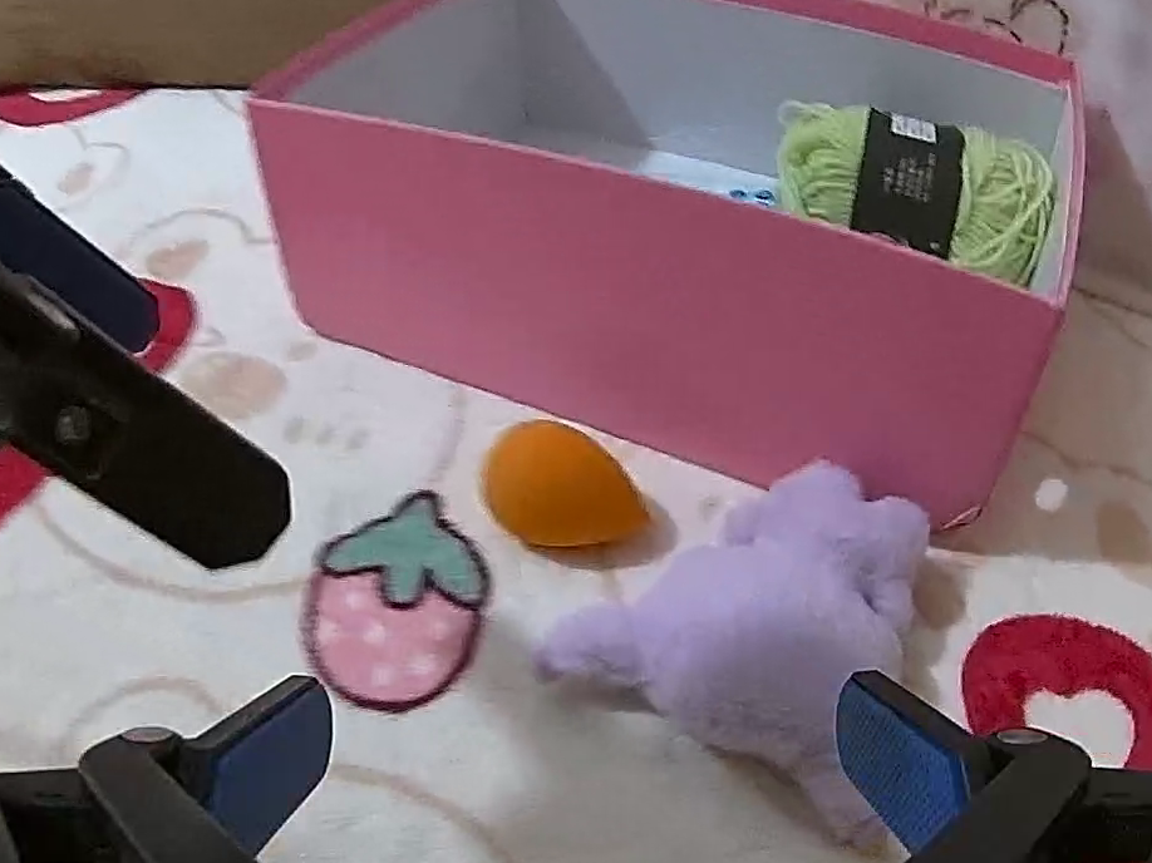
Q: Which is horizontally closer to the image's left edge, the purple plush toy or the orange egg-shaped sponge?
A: the orange egg-shaped sponge
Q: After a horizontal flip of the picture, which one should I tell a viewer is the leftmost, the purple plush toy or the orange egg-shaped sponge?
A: the purple plush toy
